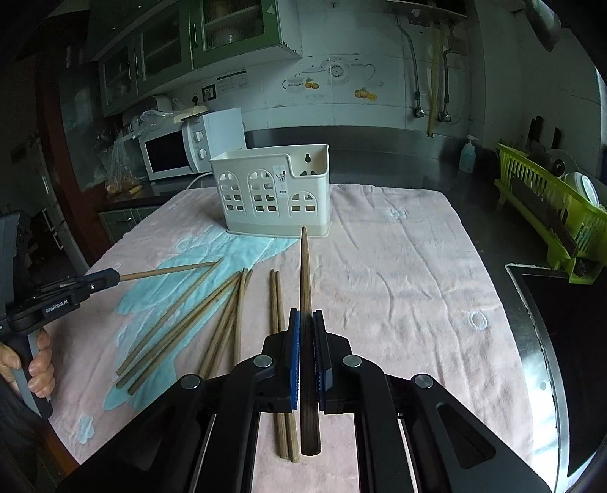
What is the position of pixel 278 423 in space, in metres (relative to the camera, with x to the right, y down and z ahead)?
(-0.022, 0.146, 0.169)

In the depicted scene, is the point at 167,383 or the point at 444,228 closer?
the point at 167,383

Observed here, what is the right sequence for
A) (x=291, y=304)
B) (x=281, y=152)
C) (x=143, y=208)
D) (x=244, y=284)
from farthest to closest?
1. (x=143, y=208)
2. (x=281, y=152)
3. (x=244, y=284)
4. (x=291, y=304)

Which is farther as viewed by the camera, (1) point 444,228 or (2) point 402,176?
(2) point 402,176

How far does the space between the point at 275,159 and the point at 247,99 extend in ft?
3.105

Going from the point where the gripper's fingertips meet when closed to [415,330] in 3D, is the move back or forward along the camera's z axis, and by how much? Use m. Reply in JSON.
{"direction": "forward", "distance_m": 0.102}

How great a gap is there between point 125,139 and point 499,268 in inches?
63.11

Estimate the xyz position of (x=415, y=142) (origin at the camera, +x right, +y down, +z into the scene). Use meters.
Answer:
(0.528, -0.538, 0.903)

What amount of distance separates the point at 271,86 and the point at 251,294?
106.8cm

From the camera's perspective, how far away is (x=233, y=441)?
0.040 meters

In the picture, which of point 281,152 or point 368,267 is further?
point 281,152

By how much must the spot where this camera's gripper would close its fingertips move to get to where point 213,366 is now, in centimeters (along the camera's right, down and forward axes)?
(-9.5, 7.8, 8.6)

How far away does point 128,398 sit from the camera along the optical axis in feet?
0.575

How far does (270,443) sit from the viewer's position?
6.05 inches

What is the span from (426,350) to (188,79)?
50.64 inches

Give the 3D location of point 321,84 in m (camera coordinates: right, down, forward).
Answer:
(0.084, -0.799, 0.856)

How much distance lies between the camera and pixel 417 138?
889 mm

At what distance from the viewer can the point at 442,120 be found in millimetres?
786

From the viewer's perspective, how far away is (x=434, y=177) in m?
0.684

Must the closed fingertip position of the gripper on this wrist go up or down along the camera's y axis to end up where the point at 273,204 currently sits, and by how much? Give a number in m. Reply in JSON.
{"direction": "up", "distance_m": 0.122}

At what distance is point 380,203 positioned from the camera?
1.589 feet

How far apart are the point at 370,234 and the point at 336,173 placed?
399 mm

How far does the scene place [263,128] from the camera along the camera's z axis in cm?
104.8

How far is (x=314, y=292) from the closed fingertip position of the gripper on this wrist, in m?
0.166

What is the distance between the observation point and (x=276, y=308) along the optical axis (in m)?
0.275

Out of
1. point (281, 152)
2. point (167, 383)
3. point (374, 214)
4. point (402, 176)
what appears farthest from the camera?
point (402, 176)

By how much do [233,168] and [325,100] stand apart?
83.9 cm
